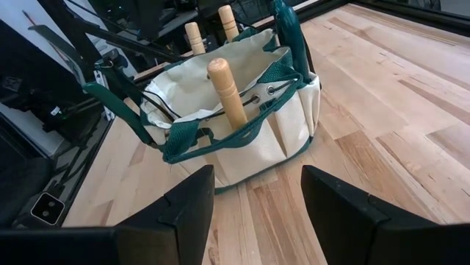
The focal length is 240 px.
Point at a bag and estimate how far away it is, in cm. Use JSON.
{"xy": [185, 121], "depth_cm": 23.4}
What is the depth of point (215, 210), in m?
0.30
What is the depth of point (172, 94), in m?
0.32
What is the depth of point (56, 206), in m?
0.39
